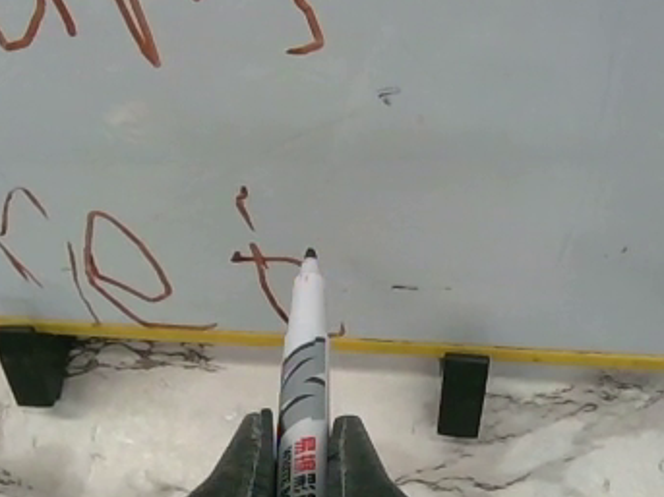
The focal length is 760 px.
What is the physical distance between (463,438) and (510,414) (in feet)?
0.058

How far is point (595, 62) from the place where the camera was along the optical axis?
170 mm

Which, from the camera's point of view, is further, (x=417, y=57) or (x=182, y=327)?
(x=182, y=327)

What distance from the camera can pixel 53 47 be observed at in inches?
7.16

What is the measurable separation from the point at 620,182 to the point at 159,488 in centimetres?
17.0

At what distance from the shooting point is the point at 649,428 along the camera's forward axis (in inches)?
9.14

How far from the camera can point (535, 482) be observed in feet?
0.755

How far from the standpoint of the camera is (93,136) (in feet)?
0.648

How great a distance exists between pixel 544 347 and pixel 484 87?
8.9 centimetres

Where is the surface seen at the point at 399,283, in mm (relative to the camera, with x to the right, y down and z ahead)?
(20, 10, 221)

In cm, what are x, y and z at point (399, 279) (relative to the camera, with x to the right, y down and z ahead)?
(2.0, 0.9, 22.0)

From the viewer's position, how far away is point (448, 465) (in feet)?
0.774

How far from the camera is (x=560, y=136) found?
183mm

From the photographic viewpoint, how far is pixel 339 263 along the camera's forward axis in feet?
0.719

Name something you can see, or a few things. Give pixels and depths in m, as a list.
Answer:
- marble table [649,447]: 0.230 m
- marker [304,350]: 0.155 m
- whiteboard [533,80]: 0.175 m

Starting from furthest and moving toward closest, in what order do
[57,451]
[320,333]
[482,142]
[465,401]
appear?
[57,451] → [465,401] → [482,142] → [320,333]

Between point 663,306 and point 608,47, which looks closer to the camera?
point 608,47

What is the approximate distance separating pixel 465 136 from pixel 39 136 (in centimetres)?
10.8
